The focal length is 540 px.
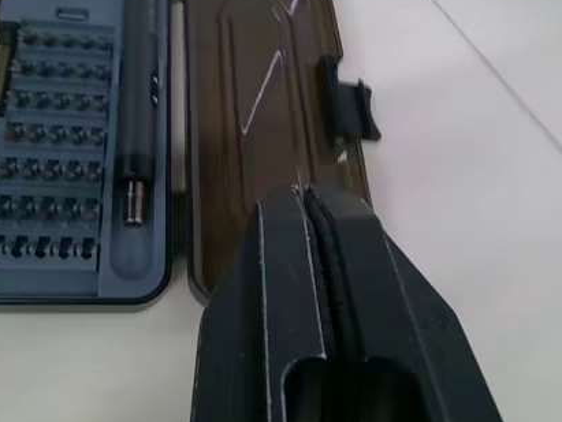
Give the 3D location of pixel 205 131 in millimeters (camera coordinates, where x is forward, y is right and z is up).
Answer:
(244, -35, 37)

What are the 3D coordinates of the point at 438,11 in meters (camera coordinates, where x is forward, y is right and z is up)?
(0.349, 0.101, 0.129)

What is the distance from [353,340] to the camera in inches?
2.43

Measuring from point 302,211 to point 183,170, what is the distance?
0.160m

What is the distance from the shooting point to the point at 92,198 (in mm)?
204

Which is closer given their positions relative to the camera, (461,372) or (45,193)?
(461,372)

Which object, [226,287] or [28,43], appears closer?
[226,287]

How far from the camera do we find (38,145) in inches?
8.22

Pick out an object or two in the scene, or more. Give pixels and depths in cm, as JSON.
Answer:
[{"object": "dark screwdriver handle", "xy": [138, 96], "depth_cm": 22.2}]

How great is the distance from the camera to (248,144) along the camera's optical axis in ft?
0.818

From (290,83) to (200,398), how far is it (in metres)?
0.233

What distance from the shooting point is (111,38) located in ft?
0.777

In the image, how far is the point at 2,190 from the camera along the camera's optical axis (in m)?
0.197

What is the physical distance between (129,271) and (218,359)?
14.8 centimetres

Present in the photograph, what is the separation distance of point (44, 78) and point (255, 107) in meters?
0.098

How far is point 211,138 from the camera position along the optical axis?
24.4cm

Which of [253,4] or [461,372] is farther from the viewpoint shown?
[253,4]

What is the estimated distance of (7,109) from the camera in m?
0.209
